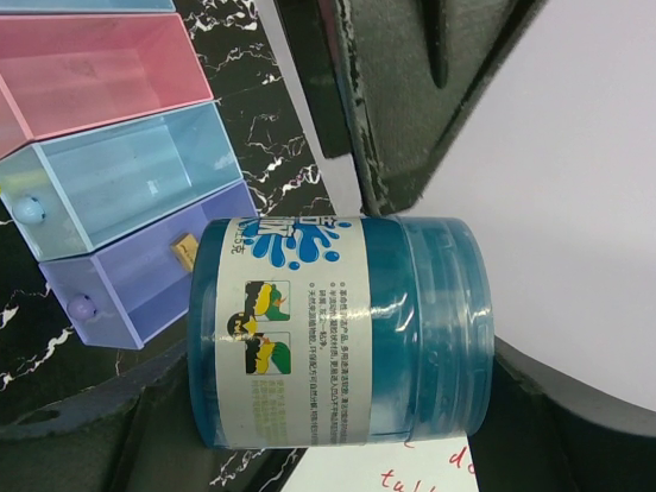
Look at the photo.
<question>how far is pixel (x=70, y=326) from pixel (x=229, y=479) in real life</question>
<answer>Straight line: 22.9 centimetres.</answer>
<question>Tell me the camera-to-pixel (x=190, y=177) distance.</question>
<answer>The depth is 47.3 centimetres.</answer>
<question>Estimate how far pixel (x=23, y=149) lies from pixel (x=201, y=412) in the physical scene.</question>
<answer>Straight line: 27.3 centimetres.</answer>
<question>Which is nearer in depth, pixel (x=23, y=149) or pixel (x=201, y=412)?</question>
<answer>That would be pixel (x=201, y=412).</answer>
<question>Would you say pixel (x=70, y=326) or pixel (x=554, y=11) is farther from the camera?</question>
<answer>My answer is pixel (x=554, y=11).</answer>
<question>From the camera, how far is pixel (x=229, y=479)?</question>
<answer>I'd estimate 47.3 centimetres.</answer>
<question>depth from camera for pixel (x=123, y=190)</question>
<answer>41.8 centimetres, roughly.</answer>
